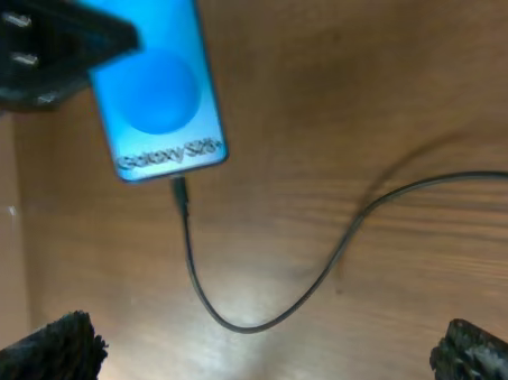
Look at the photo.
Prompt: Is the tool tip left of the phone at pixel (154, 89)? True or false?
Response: False

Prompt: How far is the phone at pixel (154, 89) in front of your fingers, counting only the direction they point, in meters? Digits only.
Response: 0.182

